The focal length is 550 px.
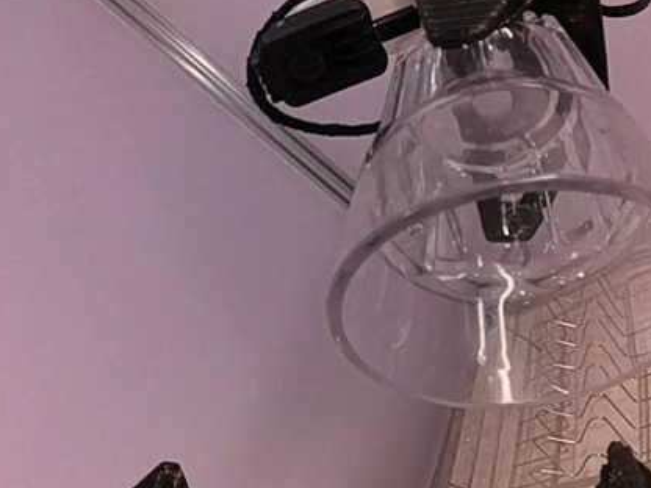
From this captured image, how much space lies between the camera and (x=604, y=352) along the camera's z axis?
0.404 feet

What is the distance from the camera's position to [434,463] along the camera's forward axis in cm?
73.5

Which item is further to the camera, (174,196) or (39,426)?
(174,196)

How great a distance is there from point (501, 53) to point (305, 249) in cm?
65.6

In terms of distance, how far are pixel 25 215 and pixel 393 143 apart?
0.579 m

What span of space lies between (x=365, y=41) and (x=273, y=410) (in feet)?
1.700

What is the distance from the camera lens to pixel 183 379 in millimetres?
601

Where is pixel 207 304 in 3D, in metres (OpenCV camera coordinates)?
(-0.142, 0.072, 0.655)

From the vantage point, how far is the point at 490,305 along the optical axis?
136 mm

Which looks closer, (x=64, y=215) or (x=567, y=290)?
(x=567, y=290)

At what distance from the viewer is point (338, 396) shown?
2.293ft

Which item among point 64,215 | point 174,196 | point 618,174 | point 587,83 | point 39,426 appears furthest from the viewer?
point 174,196

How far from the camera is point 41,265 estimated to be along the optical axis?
56.0 cm

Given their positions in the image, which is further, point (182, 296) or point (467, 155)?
point (182, 296)

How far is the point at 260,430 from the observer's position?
0.624 metres

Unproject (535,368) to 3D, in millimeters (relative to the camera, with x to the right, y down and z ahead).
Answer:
(53, 32, 132)

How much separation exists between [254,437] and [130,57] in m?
0.537

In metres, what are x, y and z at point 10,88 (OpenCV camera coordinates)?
(-0.405, -0.189, 0.608)

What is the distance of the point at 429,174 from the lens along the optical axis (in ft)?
0.316

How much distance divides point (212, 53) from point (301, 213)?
271 millimetres

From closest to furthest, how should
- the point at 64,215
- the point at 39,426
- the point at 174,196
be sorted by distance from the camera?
the point at 39,426 < the point at 64,215 < the point at 174,196

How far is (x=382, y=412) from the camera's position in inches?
28.62

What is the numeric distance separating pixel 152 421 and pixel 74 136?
1.162 ft
